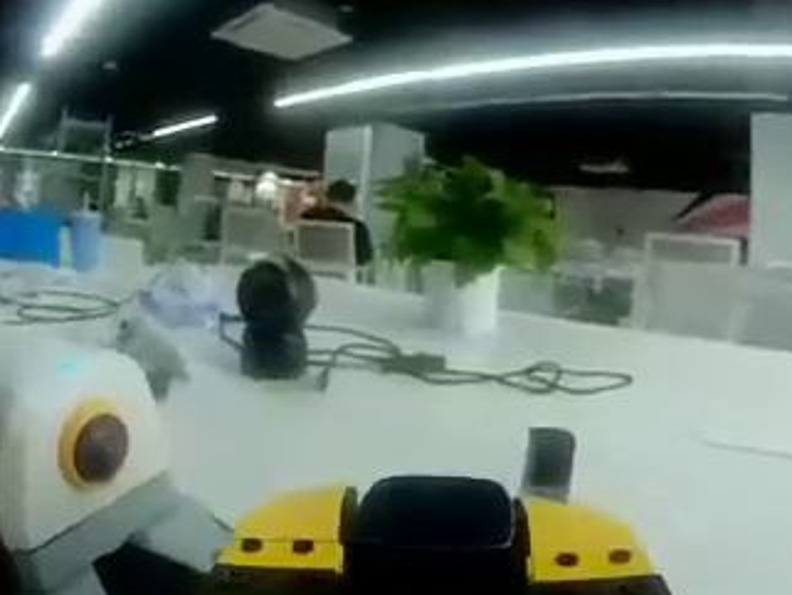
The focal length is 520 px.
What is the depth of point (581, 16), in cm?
347.9
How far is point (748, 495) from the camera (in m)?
0.34
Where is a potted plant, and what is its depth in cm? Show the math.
Location: (467, 223)
Edge pixels: (420, 267), (537, 189)
Apparent span = √((537 − 420)² + (267 − 189)²) = 141 px
True span ≈ 24.5 cm
Depth = focal length × true span ÷ apparent span = 520 × 24.5 ÷ 141 = 90.4 cm
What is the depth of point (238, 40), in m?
3.80
